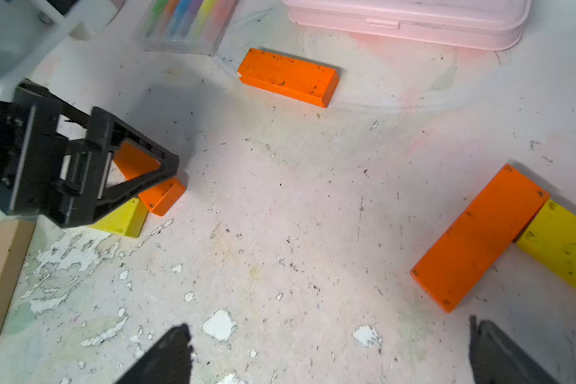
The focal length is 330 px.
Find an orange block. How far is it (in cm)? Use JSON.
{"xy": [509, 201], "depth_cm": 19.5}
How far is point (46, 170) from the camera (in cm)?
19.1
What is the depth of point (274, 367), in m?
0.207
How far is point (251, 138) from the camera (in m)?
0.283
